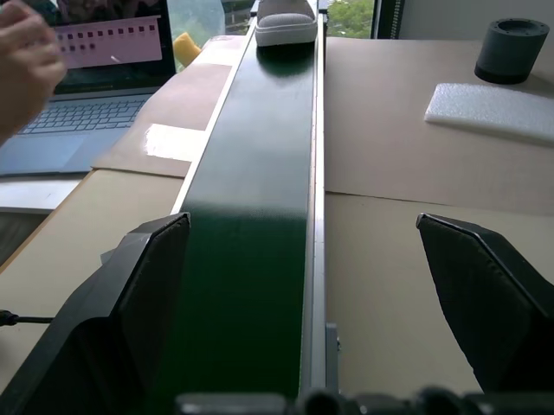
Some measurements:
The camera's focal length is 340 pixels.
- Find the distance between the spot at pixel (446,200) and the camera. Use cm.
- Around 24.9 cm.
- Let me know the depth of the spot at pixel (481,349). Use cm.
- The camera is 7.3 cm from the spot at pixel (481,349).
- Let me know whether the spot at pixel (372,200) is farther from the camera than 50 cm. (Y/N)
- N
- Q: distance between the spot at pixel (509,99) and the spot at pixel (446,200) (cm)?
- Around 16.3 cm.
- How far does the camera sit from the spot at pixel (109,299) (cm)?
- The camera is 6.1 cm from the spot at pixel (109,299).
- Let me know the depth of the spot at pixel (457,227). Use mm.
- 84 mm, roughly.
